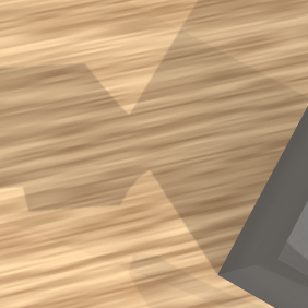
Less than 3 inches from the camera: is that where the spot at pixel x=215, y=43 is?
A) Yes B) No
B
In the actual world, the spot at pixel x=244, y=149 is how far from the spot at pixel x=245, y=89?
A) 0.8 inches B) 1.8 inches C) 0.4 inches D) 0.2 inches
A
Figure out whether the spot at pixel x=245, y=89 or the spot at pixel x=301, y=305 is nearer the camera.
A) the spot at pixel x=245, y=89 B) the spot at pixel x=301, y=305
B
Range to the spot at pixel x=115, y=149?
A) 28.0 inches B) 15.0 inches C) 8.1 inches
C
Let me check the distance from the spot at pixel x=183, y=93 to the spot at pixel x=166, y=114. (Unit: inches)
0.4 inches
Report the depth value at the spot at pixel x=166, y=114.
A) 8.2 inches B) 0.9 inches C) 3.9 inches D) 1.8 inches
A
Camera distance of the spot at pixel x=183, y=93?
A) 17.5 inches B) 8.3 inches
B
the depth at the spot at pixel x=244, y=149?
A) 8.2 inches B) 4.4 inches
A
